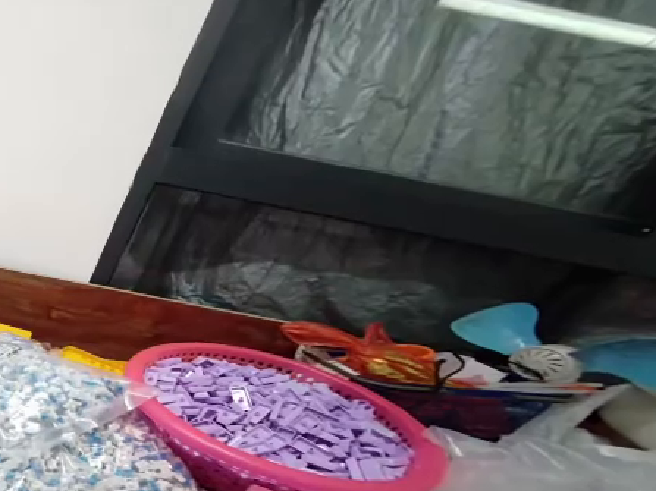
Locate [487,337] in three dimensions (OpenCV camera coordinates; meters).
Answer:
(0.239, 0.205, 1.058)

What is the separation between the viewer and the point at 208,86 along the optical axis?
75.0 centimetres

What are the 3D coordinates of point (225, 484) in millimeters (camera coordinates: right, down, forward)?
(-60, 322, 499)

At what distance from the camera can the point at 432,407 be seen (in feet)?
2.776

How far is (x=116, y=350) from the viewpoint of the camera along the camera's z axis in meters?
0.798

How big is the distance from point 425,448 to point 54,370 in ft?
1.373

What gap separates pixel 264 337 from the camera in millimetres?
914

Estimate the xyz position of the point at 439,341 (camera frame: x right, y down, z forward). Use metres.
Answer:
(0.214, 0.253, 1.234)

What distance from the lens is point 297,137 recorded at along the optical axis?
0.982 metres

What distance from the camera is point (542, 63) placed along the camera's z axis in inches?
41.71

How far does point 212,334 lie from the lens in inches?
34.45

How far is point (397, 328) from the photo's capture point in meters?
1.180

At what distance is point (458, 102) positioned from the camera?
3.467ft
